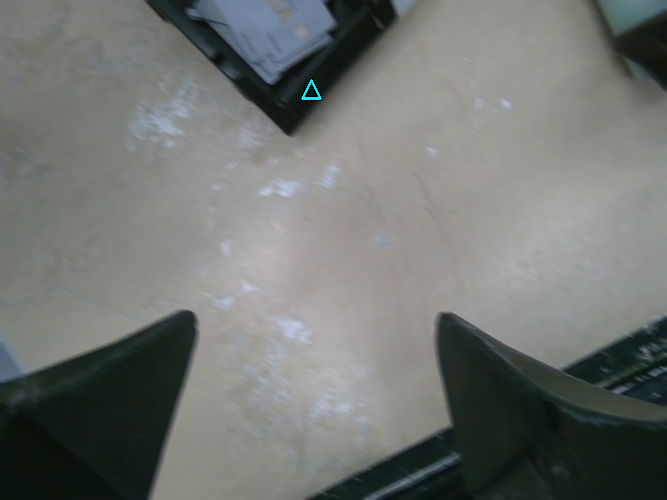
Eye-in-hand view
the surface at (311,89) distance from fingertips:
21 centimeters
